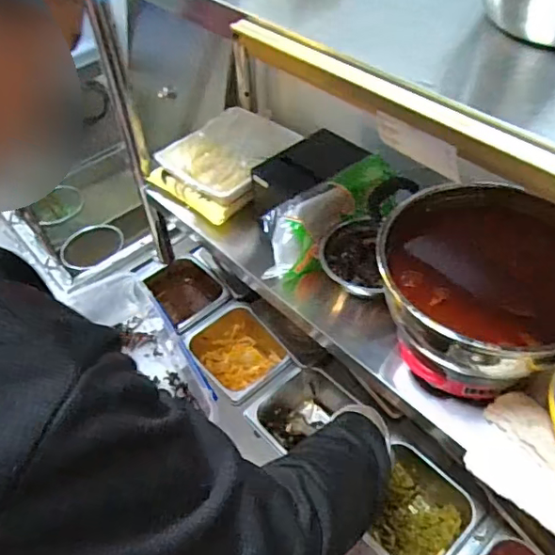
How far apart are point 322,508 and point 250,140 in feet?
2.143

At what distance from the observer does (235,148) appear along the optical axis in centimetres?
90.8

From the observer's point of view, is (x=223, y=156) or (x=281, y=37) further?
(x=223, y=156)

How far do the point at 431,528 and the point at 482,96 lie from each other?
2.015ft

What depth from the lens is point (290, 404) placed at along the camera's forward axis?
38.27 inches

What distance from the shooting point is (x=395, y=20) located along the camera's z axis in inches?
24.94

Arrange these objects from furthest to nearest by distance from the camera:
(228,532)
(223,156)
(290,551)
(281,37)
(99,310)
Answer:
1. (99,310)
2. (223,156)
3. (281,37)
4. (290,551)
5. (228,532)

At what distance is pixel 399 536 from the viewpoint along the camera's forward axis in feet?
2.574

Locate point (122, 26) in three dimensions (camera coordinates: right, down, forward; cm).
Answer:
(-35.5, -57.5, 125.8)

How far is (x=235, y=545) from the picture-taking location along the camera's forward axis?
342mm

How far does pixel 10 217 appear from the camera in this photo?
1.261 metres

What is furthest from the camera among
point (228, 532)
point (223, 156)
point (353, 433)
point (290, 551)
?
point (223, 156)

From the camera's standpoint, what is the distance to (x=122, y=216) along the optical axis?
141.2 cm

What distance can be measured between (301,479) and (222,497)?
109 millimetres

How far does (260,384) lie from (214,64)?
90.3 centimetres

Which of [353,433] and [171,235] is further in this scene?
[171,235]

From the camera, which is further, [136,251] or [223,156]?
[136,251]

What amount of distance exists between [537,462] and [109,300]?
0.770 metres

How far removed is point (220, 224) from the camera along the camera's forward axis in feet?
2.913

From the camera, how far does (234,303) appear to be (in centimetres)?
105.9

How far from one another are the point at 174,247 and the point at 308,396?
40.6 centimetres

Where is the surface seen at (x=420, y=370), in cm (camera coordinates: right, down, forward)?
(17.1, 11.1, 65.8)

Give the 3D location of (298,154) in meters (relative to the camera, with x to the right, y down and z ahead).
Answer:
(0.033, -0.194, 0.868)
